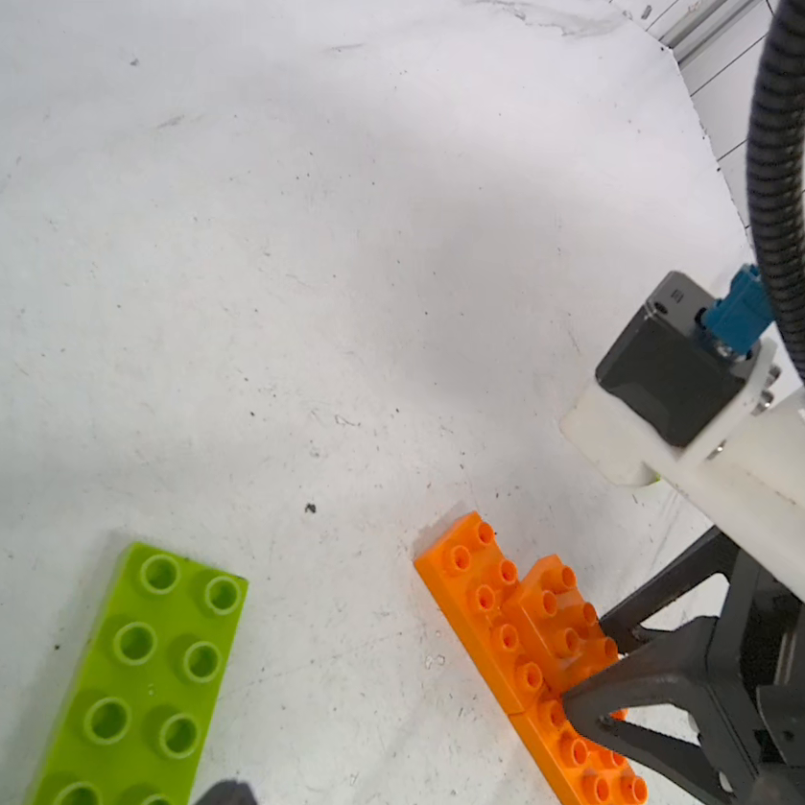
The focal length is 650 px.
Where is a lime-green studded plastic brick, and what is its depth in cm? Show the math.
Pixel: (111, 793)
Edge pixels: (72, 690), (203, 740)
Apparent size = √((203 − 72)² + (740 − 690)²) = 140 px
True size ≈ 3.0 cm
Depth = focal length × true size ÷ apparent size = 650 × 3.0 ÷ 140 = 13.9 cm
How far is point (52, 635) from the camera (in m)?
0.150
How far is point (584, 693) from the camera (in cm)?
22.2
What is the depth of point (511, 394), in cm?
30.3
